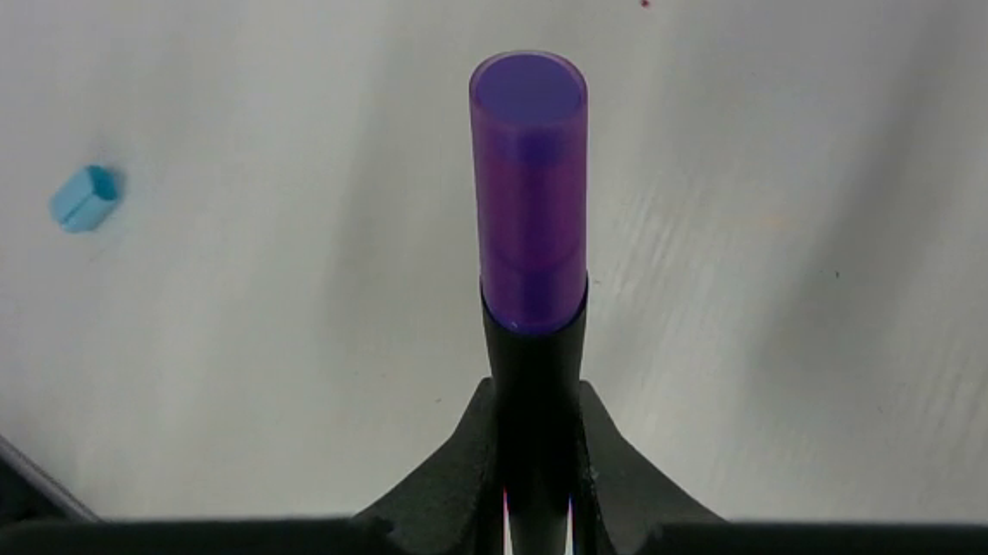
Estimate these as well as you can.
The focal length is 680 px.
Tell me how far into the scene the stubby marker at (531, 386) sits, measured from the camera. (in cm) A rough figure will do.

Approximately 11 cm.

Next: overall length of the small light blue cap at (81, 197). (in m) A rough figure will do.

Best guess, 0.04 m.

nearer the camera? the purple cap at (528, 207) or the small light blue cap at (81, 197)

The purple cap is closest.

